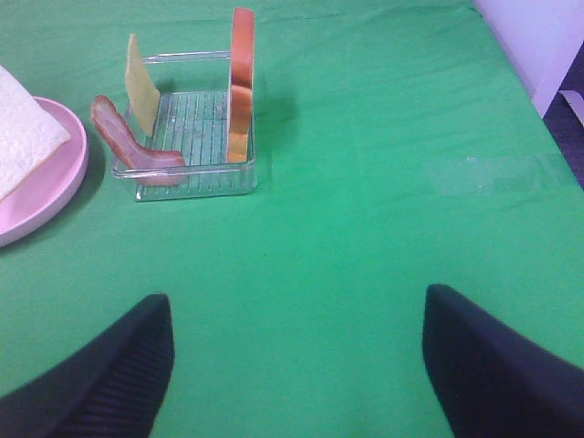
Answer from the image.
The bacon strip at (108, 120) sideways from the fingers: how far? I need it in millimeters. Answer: My estimate is 162 mm to the left.
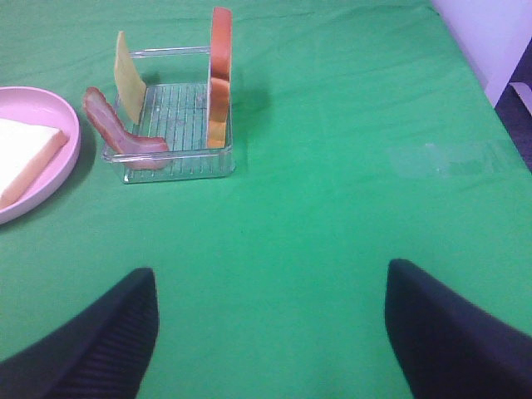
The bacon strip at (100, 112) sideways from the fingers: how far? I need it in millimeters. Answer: My estimate is 161 mm to the left.
